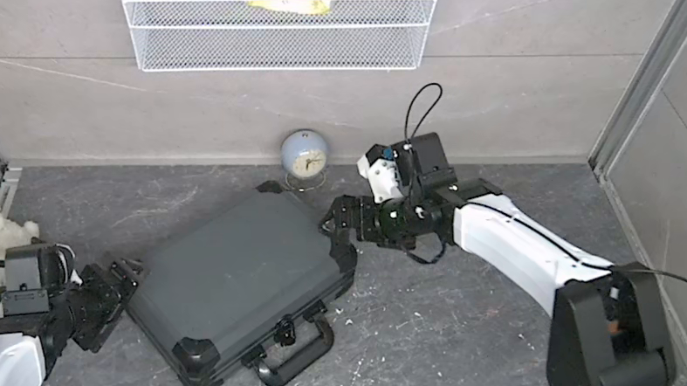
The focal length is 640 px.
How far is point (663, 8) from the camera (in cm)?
102.0
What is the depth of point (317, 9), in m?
0.903
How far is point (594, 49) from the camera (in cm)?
108.1
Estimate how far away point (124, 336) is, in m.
0.989
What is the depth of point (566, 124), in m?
1.199
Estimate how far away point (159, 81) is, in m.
1.125
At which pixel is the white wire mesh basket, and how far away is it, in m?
(175, 17), 0.906 m
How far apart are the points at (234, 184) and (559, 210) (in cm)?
60.0
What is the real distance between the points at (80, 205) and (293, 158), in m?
0.402
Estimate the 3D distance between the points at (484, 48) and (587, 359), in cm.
67.3
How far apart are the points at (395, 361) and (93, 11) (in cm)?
72.4
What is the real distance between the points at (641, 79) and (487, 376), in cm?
59.8
